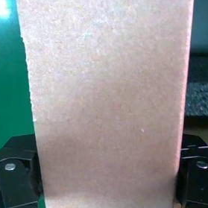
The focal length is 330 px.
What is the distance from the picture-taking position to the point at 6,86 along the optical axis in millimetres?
1059

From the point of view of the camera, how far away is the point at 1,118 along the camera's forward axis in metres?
1.138

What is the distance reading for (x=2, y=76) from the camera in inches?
40.88

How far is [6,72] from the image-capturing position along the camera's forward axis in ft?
3.364
